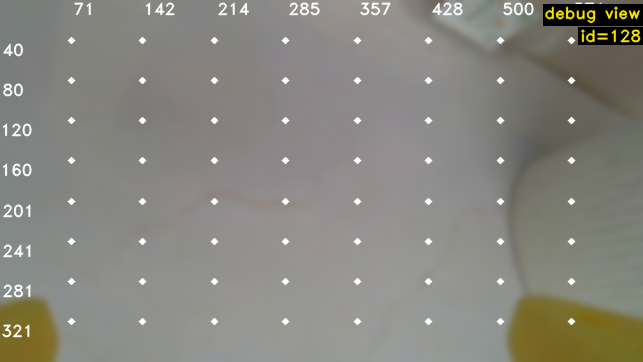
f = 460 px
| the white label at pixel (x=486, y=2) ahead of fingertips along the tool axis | 0.393 meters |
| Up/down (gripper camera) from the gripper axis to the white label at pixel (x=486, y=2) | up |
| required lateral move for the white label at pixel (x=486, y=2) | right |
